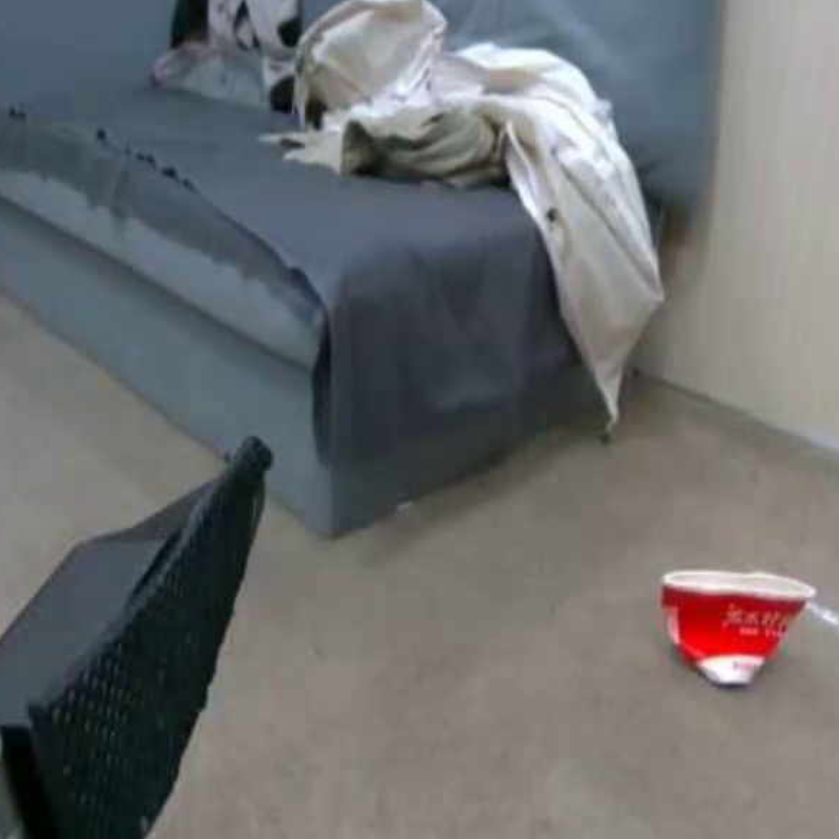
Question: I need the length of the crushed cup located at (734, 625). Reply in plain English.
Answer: It comes to about 12.7 centimeters.

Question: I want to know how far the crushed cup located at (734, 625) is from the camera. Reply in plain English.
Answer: Roughly 72.8 centimeters.

